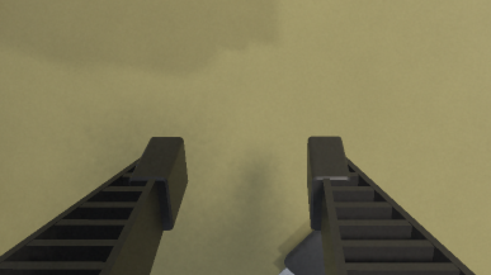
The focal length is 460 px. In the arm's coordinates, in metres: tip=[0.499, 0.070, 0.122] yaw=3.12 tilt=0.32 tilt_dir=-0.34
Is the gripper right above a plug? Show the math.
Plug: at (305, 265)
Spot straight below the gripper: (316, 76)
Offset right in the image ≈ -0.002 m
Offset up in the image ≈ -0.088 m
Image right, in the arm's axes = (cos(yaw), sin(yaw)) = (cos(3.12), sin(3.12)) = (-1.000, 0.022)
Image up, in the arm's axes = (-sin(yaw), cos(yaw)) = (-0.022, -1.000)
Move = offset right * image right + offset up * image up = -0.002 * (-1.000, 0.022) + (-0.088) * (-0.022, -1.000) = (0.004, 0.088) m
Target = tip + move = (0.499, 0.070) + (0.004, 0.088) = (0.503, 0.158) m
Length of the move = sqrt(0.004^2 + 0.088^2) = 0.088 m
Lined up (within 0.02 m)? 0.088 >= 0.02, so no
